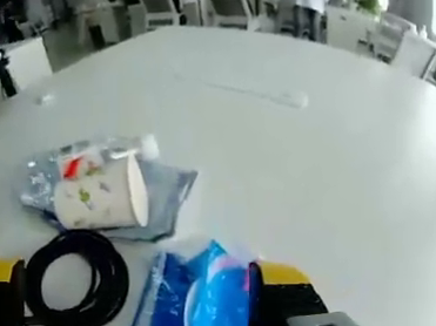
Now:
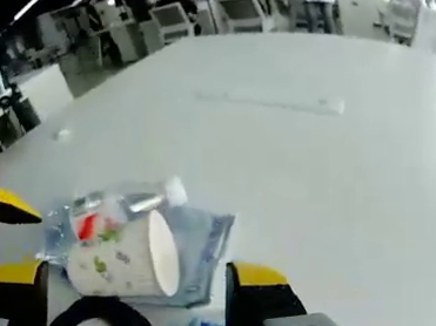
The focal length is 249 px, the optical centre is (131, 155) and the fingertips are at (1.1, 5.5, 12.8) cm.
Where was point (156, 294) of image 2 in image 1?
[131, 223]
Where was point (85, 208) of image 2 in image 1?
[71, 153]
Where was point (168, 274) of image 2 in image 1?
[141, 209]
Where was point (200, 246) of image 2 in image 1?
[167, 193]
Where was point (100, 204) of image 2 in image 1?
[84, 151]
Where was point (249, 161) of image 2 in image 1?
[215, 133]
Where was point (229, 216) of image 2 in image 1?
[193, 172]
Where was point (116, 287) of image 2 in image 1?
[96, 216]
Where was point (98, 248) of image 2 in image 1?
[83, 181]
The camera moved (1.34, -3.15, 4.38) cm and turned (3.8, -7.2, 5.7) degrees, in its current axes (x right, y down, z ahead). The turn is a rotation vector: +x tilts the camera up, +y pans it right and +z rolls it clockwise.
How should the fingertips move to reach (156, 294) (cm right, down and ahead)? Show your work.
In image 1: (131, 223)
Lens distortion: too large to triangulate
Depth by eye ≈ 16.7 cm
Right of the camera ≈ 1.9 cm
Down from the camera ≈ 10.6 cm
Offset = (right, down, depth) - fingertips = (1.9, 10.6, 16.7) - (1.1, 5.5, 12.8) = (0.8, 5.1, 3.9) cm
Would closing now pinch that exact spot? no
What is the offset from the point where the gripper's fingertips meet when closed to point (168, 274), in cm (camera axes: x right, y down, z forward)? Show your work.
In image 1: (141, 209)
Lens distortion: too large to triangulate
Depth by eye ≈ 17.7 cm
Right of the camera ≈ 2.9 cm
Down from the camera ≈ 9.4 cm
Offset = (right, down, depth) - fingertips = (2.9, 9.4, 17.7) - (1.1, 5.5, 12.8) = (1.8, 3.9, 4.9) cm
Would closing now pinch that exact spot? no
